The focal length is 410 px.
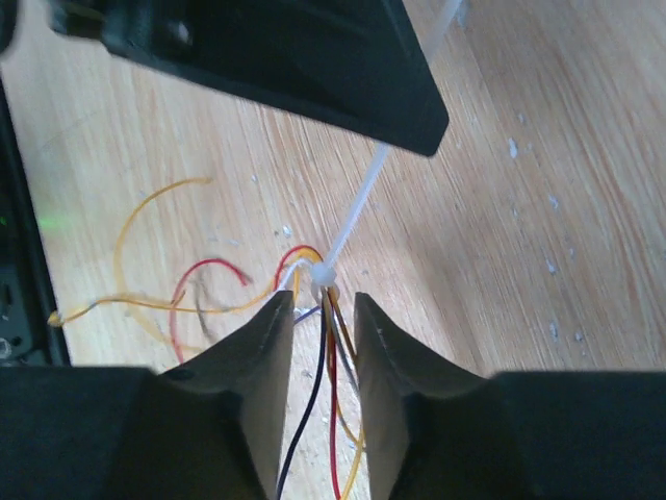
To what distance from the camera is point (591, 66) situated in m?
0.161

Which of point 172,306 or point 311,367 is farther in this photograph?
point 172,306

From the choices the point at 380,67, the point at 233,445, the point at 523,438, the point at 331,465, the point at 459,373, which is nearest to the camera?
the point at 523,438

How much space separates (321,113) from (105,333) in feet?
0.801

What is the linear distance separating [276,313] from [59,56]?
0.295m

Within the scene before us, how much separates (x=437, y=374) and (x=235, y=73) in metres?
0.081

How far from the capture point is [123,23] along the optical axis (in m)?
0.084

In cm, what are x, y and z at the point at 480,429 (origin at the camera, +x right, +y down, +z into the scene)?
(1.3, 1.6, 3.7)

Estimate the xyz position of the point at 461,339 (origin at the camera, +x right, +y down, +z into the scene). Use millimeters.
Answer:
(56, 39, 183)

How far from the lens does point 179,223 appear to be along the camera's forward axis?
246mm

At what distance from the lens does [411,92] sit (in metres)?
0.109

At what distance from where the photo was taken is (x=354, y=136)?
0.201 metres

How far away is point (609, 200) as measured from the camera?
15.9 cm

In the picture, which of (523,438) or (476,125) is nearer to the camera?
(523,438)

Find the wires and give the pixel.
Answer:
[334,406]

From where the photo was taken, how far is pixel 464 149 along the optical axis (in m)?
0.181

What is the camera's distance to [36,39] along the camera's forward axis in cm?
29.8

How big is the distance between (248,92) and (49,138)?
0.275 m
